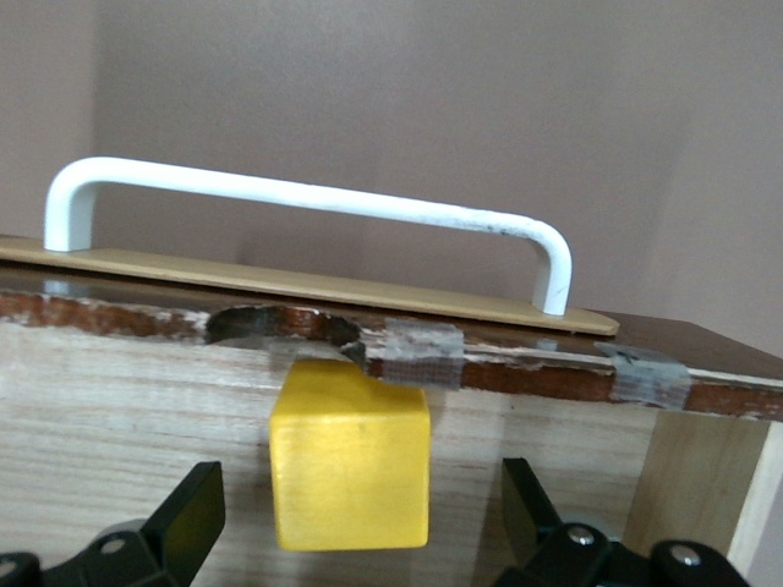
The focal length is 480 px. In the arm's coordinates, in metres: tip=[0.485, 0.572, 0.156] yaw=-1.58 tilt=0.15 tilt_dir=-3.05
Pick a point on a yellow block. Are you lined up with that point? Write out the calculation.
Yellow block: pixel (349, 433)
Spot straight below the gripper: (363, 467)
Offset right in the picture ≈ -0.002 m
Offset up in the picture ≈ 0.027 m
Picture right, in the arm's axes = (cos(yaw), sin(yaw)) = (cos(-1.58), sin(-1.58)) = (-0.009, -1.000)
Picture up, in the arm's axes = (-sin(yaw), cos(yaw)) = (1.000, -0.009)
Move = offset right × picture right + offset up × picture up = -0.002 × (-0.009, -1.000) + 0.027 × (1.000, -0.009) = (0.027, 0.002) m
Target = tip + move = (0.485, 0.572) + (0.027, 0.002) = (0.512, 0.574) m
Length of the move = √(0.027² + 0.002²) = 0.027 m
Lined up (within 0.02 m)? 0.027 ≥ 0.02, so no
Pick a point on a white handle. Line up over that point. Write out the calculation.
White handle: pixel (75, 186)
Spot straight below the gripper: (363, 467)
Offset right in the picture ≈ -0.082 m
Offset up in the picture ≈ 0.096 m
Picture right, in the arm's axes = (cos(yaw), sin(yaw)) = (cos(-1.58), sin(-1.58)) = (-0.009, -1.000)
Picture up, in the arm's axes = (-sin(yaw), cos(yaw)) = (1.000, -0.009)
Move = offset right × picture right + offset up × picture up = -0.082 × (-0.009, -1.000) + 0.096 × (1.000, -0.009) = (0.097, 0.081) m
Target = tip + move = (0.485, 0.572) + (0.097, 0.081) = (0.582, 0.653) m
Length of the move = √(0.097² + 0.081²) = 0.126 m
Lined up already (within 0.02 m)? 0.126 ≥ 0.02, so no
